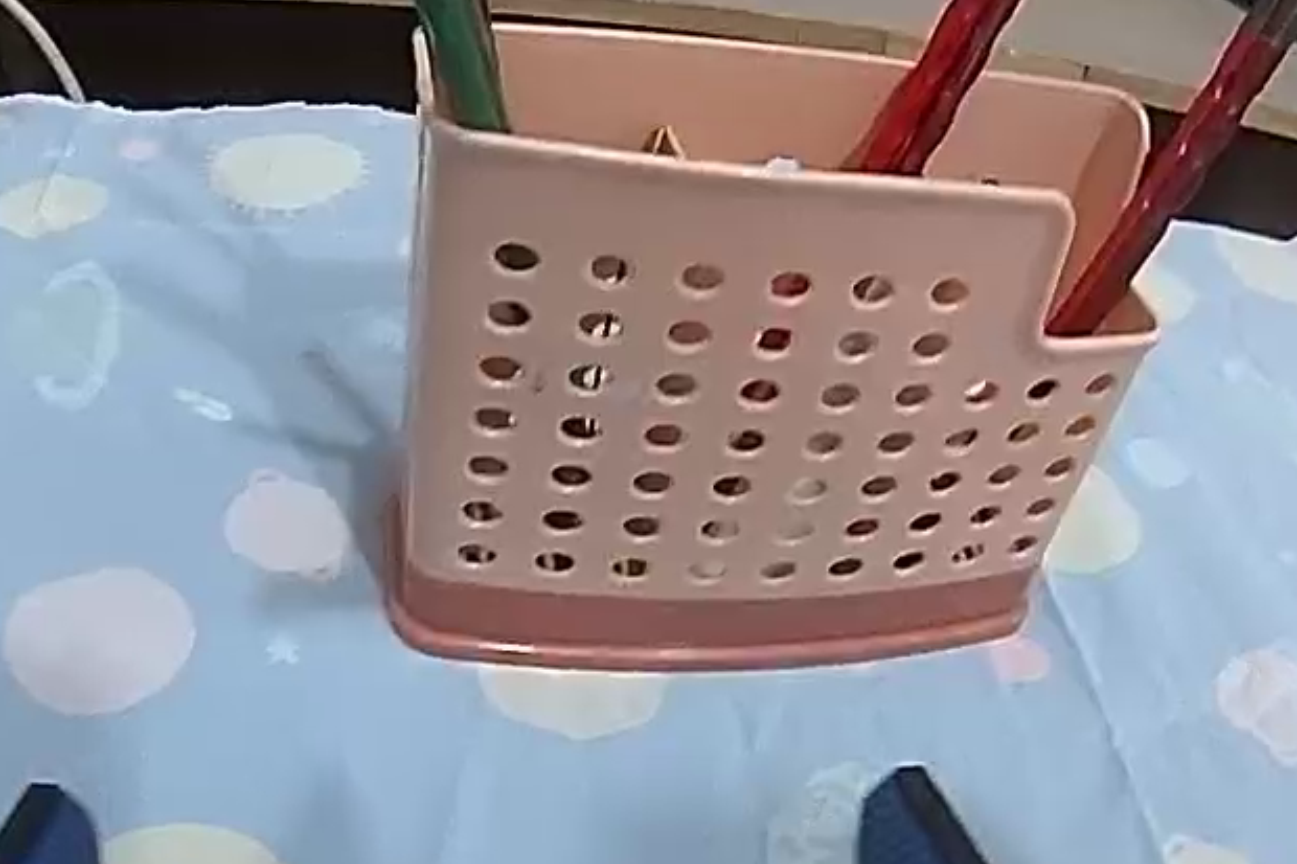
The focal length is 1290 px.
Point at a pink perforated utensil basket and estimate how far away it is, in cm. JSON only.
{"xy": [716, 404], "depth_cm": 28.1}
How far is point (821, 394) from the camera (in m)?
0.280
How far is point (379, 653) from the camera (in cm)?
32.9
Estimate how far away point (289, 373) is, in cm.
40.9
